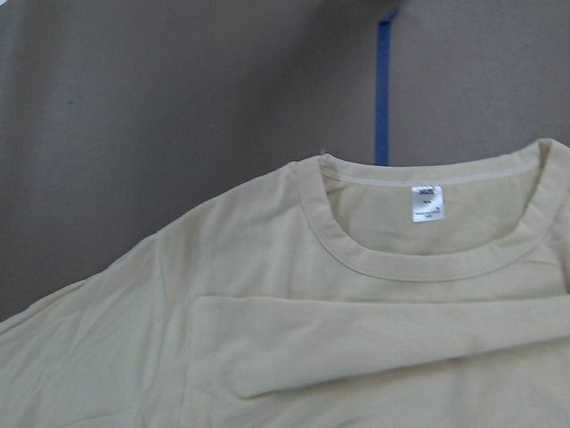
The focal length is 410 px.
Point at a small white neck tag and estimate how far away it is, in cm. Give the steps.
Position in the image: (426, 196)
Opposite edges: (427, 185), (428, 220)
Span in the image = sqrt((428 - 427)^2 + (220 - 185)^2) = 35 px
True span: about 2.5 cm
Distance = focal length * true span / span in the image = 410 * 2.5 / 35 = 29.3 cm
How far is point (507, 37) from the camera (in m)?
0.315
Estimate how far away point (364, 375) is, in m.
0.268
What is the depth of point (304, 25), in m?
0.351
